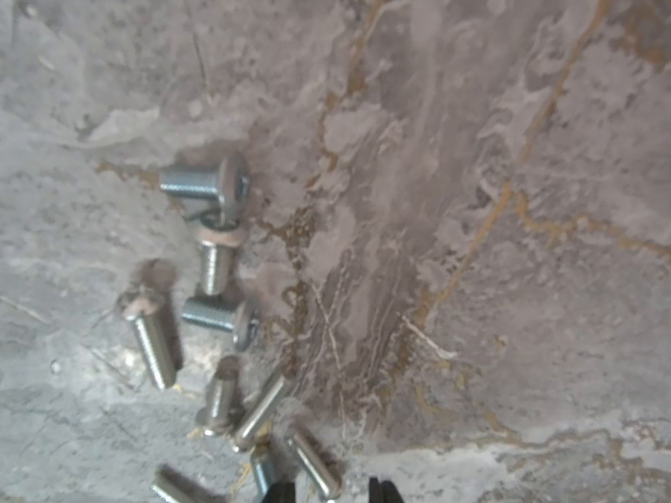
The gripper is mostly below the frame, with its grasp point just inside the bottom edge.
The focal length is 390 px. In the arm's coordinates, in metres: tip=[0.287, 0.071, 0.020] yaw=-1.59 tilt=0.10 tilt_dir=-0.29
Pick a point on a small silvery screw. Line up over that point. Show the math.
Small silvery screw: at (329, 485)
Going straight down, the gripper lands at: (337, 457)
Gap right in the image ≈ -0.003 m
Gap up in the image ≈ -0.009 m
Image right, in the arm's axes = (cos(yaw), sin(yaw)) = (cos(-1.59), sin(-1.59)) = (-0.019, -1.000)
Image up, in the arm's axes = (-sin(yaw), cos(yaw)) = (1.000, -0.019)
Move = gap right × image right + gap up × image up = -0.003 × (-0.019, -1.000) + (-0.009) × (1.000, -0.019) = (-0.009, 0.003) m
Goal = tip + move = (0.287, 0.071) + (-0.009, 0.003) = (0.278, 0.074) m
Length of the move = √((-0.009)² + 0.003²) = 0.009 m
Lined up already (within 0.02 m)? 0.009 < 0.02, so yes
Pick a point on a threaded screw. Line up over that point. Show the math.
Threaded screw: at (205, 312)
Going straight down, the gripper lands at: (337, 457)
Gap right in the image ≈ -0.031 m
Gap up in the image ≈ 0.043 m
Image right, in the arm's axes = (cos(yaw), sin(yaw)) = (cos(-1.59), sin(-1.59)) = (-0.019, -1.000)
Image up, in the arm's axes = (-sin(yaw), cos(yaw)) = (1.000, -0.019)
Move = gap right × image right + gap up × image up = -0.031 × (-0.019, -1.000) + 0.043 × (1.000, -0.019) = (0.044, 0.030) m
Goal = tip + move = (0.287, 0.071) + (0.044, 0.030) = (0.331, 0.101) m
Length of the move = √(0.044² + 0.030²) = 0.053 m
Lined up already (within 0.02 m)? 0.053 ≥ 0.02, so no
